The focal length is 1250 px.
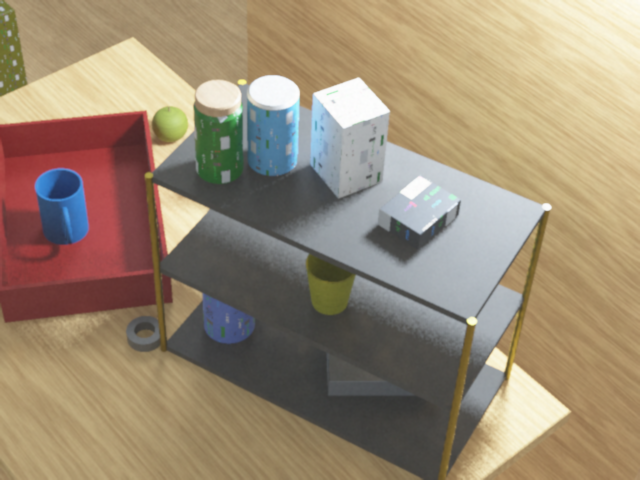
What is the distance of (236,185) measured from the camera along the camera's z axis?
1638 mm

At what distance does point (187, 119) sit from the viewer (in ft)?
7.280

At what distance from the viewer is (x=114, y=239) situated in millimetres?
2061

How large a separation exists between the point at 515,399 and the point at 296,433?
13.11 inches

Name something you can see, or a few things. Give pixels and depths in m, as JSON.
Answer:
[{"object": "cup", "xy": [328, 292], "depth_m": 1.678}]

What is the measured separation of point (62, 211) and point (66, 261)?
91 millimetres

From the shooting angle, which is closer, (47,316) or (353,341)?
(353,341)

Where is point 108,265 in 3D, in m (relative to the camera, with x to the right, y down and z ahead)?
(-0.341, 0.041, 2.021)

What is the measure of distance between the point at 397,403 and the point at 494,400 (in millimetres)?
148

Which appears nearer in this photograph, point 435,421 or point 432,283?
point 432,283

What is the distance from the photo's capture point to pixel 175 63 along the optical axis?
3.866m

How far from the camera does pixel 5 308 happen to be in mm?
1912

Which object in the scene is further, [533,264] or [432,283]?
[533,264]

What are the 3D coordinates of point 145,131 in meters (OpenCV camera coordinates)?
(-0.299, -0.186, 2.150)

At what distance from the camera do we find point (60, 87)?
2324mm

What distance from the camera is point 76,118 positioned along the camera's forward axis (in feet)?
7.067

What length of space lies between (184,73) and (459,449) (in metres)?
2.281

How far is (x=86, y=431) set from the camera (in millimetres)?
1803
